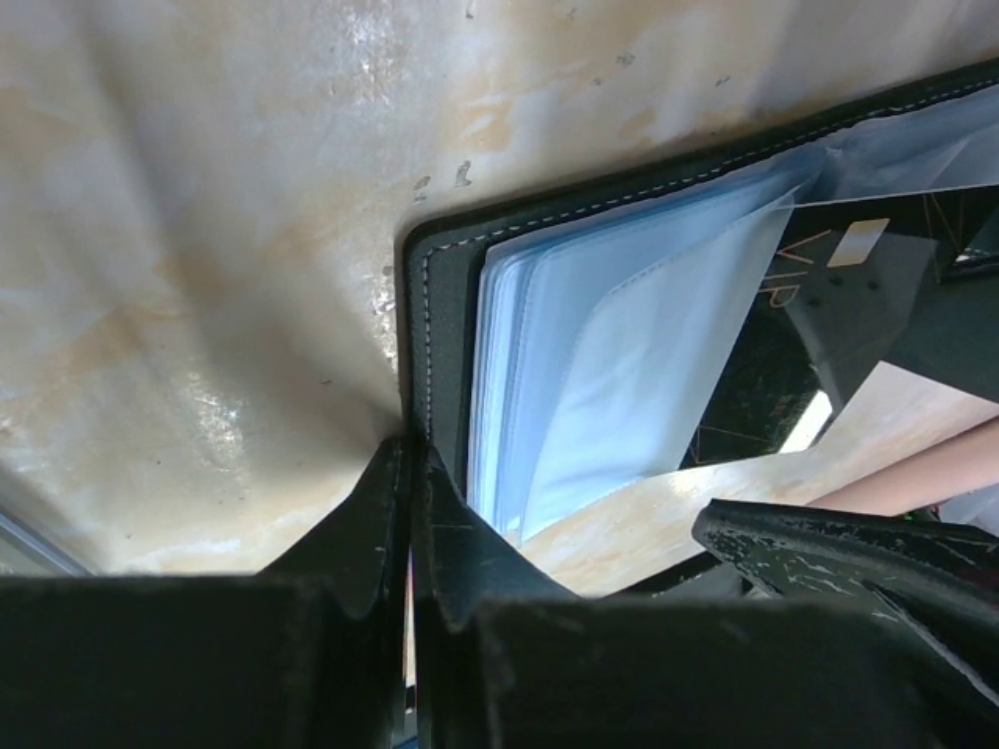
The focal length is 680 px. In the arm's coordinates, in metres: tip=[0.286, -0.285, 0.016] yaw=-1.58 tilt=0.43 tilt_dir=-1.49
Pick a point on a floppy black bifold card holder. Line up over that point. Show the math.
Floppy black bifold card holder: at (977, 339)
Going straight down, the gripper lands at: (401, 451)
Offset right in the image ≈ 0.125 m
Offset up in the image ≈ 0.019 m
Image right, in the arm's axes = (cos(yaw), sin(yaw)) = (cos(-1.58), sin(-1.58)) = (-0.009, -1.000)
Image up, in the arm's axes = (-sin(yaw), cos(yaw)) = (1.000, -0.009)
Move = offset right × image right + offset up × image up = 0.125 × (-0.009, -1.000) + 0.019 × (1.000, -0.009) = (0.018, -0.125) m
Target = tip + move = (0.286, -0.285) + (0.018, -0.125) = (0.304, -0.410) m
Length of the move = √(0.018² + (-0.125)²) = 0.126 m
Lined up before the move (within 0.02 m)? 0.126 ≥ 0.02, so no
